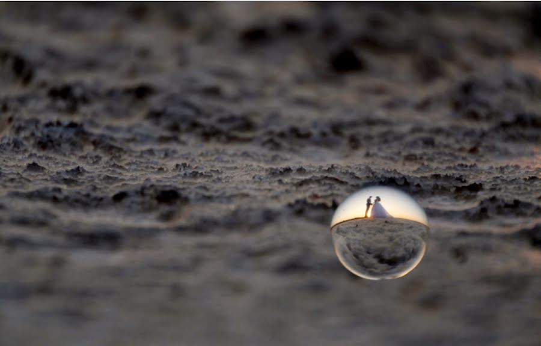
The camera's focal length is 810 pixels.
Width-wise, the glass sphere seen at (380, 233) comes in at 8.0 cm.
